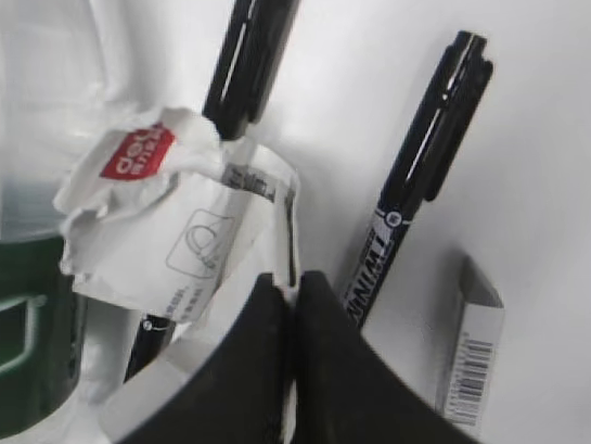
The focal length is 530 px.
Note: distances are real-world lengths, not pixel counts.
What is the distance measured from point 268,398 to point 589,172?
110mm

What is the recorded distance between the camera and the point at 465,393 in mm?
147

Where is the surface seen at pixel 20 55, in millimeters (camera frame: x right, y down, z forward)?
(-70, -42, 135)

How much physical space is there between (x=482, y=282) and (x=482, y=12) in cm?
6.8

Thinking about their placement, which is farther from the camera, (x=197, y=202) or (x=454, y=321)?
(x=454, y=321)

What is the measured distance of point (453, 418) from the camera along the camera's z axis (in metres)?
0.150

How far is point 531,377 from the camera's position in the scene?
160 mm

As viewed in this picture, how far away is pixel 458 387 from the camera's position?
14.7 centimetres

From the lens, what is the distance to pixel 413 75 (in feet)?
0.450

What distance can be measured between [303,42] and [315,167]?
0.034 metres

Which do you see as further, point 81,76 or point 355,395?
point 81,76

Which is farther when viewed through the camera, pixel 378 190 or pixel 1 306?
pixel 378 190

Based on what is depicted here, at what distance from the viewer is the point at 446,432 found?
0.214 ft

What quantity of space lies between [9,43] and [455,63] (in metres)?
0.111

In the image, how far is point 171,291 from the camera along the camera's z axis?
0.434 feet

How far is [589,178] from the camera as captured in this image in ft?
0.457

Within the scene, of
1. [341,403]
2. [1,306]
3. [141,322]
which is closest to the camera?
[341,403]

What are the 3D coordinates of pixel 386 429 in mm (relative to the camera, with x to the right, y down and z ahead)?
(11, 25, 66)

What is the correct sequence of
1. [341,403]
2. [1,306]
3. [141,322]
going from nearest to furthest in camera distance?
1. [341,403]
2. [1,306]
3. [141,322]

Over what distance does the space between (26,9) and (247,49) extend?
0.057 m

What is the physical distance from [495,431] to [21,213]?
149mm

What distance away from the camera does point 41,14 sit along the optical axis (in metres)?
0.136

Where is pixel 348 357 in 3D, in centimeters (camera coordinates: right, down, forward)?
(0.8, 2.1, 8.4)
